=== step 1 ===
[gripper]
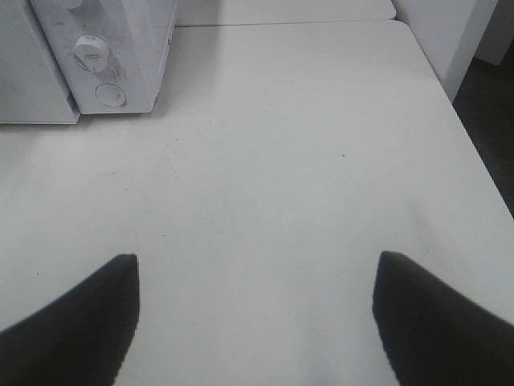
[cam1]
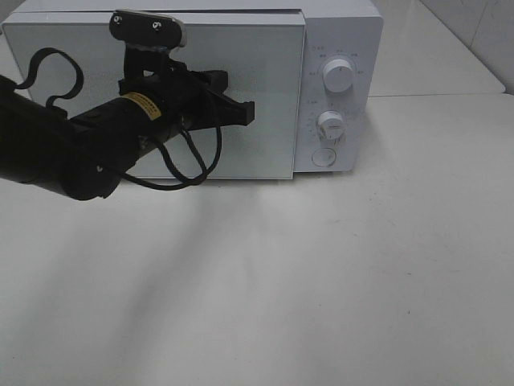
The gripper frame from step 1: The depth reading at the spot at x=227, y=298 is 37.2cm.
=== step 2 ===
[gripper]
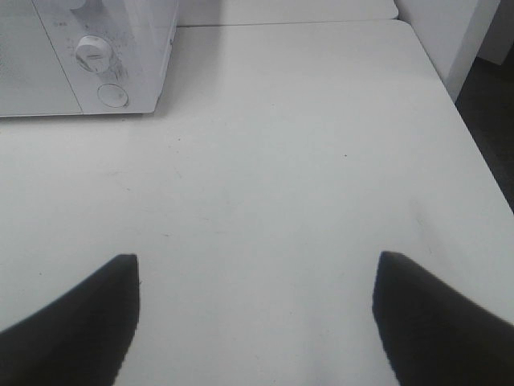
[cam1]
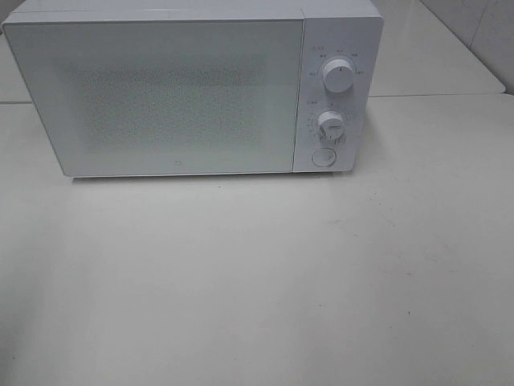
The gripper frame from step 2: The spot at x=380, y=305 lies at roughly 11.7cm from the camera.
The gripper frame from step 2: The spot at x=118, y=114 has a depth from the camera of 54.4cm.
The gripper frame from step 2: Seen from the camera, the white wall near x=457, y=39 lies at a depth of 54.1cm.
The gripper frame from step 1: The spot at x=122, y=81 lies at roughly 48.4cm from the camera.
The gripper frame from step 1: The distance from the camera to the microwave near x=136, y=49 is 45.5cm.
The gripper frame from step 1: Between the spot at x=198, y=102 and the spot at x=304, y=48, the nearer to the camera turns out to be the spot at x=198, y=102.
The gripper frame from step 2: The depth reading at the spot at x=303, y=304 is 36.6cm.
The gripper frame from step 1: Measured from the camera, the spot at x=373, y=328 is 35.1cm away.
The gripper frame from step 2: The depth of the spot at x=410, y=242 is 40.6cm.
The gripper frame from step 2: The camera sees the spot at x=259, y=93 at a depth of 56.9cm.
